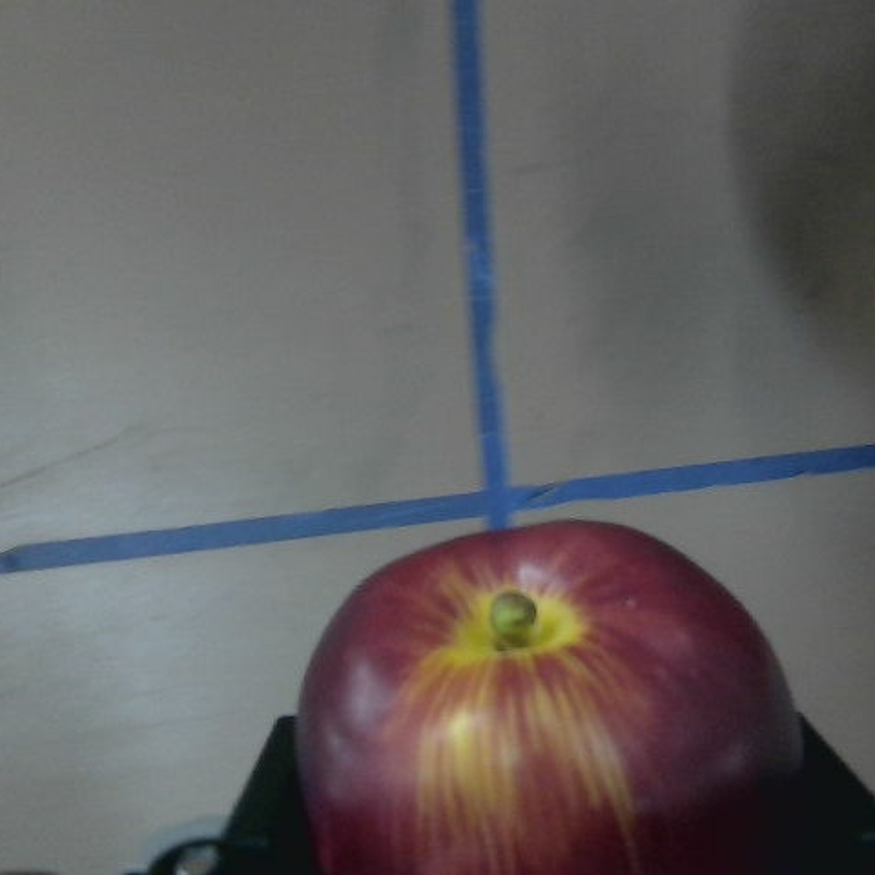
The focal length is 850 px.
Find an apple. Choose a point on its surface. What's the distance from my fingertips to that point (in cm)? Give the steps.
Where the fingertips would meet: pixel (534, 742), depth ≈ 16.0 cm
Apple: pixel (535, 700), depth ≈ 11.8 cm
Forward = object depth - fingertip depth = 11.8 - 16.0 = -4.2 cm
Right of the fingertips ≈ -0.3 cm
Down from the fingertips ≈ -2.1 cm
Total distance = √(forward² + right² + down²) = √((-4.2)² + (-0.3)² + (-2.1)²) = 4.7 cm
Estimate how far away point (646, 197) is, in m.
0.301
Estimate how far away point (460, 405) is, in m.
0.311
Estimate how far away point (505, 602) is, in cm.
13.1
